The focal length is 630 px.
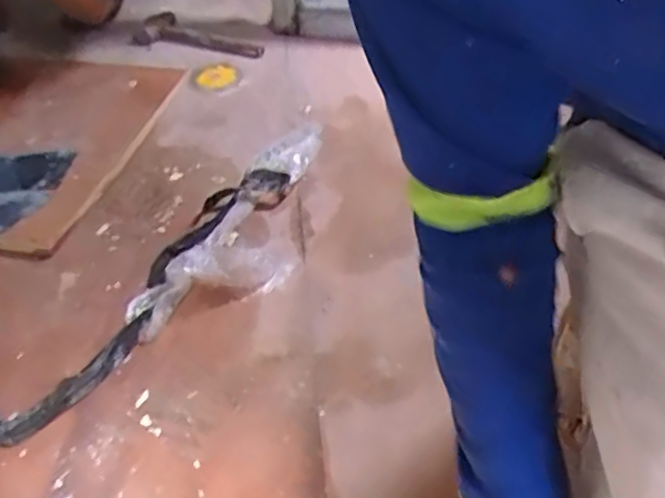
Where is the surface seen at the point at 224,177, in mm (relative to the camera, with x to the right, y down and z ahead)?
(-169, -113, 997)

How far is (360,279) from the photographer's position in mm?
804

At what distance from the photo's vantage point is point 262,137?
3.556ft

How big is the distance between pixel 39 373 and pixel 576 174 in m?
0.620

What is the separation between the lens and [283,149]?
1.006m

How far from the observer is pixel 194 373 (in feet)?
2.324

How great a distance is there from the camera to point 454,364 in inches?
16.24

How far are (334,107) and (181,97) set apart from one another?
310mm

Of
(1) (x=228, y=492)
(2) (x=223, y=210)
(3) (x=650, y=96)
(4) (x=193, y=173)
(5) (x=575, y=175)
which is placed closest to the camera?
(3) (x=650, y=96)

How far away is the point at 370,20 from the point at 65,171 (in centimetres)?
82.9

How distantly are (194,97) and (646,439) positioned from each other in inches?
44.00

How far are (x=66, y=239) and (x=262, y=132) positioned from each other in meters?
0.369

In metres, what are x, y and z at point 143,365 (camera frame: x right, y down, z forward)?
(-0.217, 0.134, 0.731)

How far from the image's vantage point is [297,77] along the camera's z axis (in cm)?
120.8

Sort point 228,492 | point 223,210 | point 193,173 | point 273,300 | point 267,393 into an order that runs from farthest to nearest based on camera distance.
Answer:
point 193,173, point 223,210, point 273,300, point 267,393, point 228,492

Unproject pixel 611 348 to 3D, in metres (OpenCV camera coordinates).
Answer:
(0.162, 0.058, 0.364)

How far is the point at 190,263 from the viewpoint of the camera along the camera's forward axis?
30.45 inches

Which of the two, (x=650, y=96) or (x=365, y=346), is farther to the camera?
(x=365, y=346)

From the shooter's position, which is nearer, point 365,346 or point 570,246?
point 570,246

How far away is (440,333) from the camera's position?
0.422 meters

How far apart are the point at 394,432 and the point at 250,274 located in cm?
28.0

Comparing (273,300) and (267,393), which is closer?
(267,393)

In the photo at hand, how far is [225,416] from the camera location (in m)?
0.676
